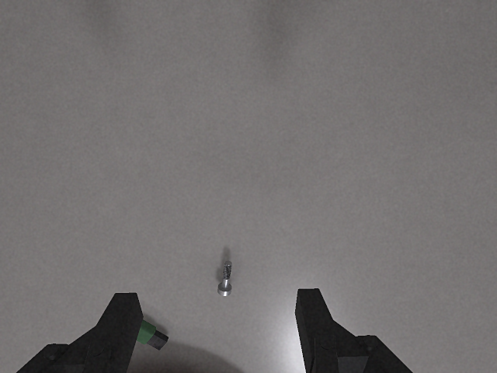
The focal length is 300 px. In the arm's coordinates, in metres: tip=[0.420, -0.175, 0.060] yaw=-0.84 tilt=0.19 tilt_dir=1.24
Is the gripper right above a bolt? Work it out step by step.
Bolt: at (225, 284)
Going straight down, the gripper lands at: (235, 223)
Error right in the image ≈ -0.007 m
Error up in the image ≈ -0.042 m
Image right, in the arm's axes = (cos(yaw), sin(yaw)) = (cos(-0.84), sin(-0.84)) = (0.667, -0.745)
Image up, in the arm's axes = (-sin(yaw), cos(yaw)) = (0.745, 0.667)
Move = error right × image right + error up × image up = -0.007 × (0.667, -0.745) + (-0.042) × (0.745, 0.667) = (-0.036, -0.023) m
New position = tip + move = (0.420, -0.175) + (-0.036, -0.023) = (0.384, -0.198) m
Length of the move = √((-0.036)² + (-0.023)²) = 0.043 m
Lined up (within 0.02 m)? 0.043 ≥ 0.02, so no
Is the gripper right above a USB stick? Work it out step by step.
USB stick: at (151, 336)
Going straight down, the gripper lands at: (235, 223)
Error right in the image ≈ -0.064 m
Error up in the image ≈ -0.092 m
Image right, in the arm's axes = (cos(yaw), sin(yaw)) = (cos(-0.84), sin(-0.84)) = (0.667, -0.745)
Image up, in the arm's axes = (-sin(yaw), cos(yaw)) = (0.745, 0.667)
Move = error right × image right + error up × image up = -0.064 × (0.667, -0.745) + (-0.092) × (0.745, 0.667) = (-0.111, -0.014) m
New position = tip + move = (0.420, -0.175) + (-0.111, -0.014) = (0.309, -0.189) m
Length of the move = √((-0.111)² + (-0.014)²) = 0.112 m
Lined up (within 0.02 m)? 0.112 ≥ 0.02, so no
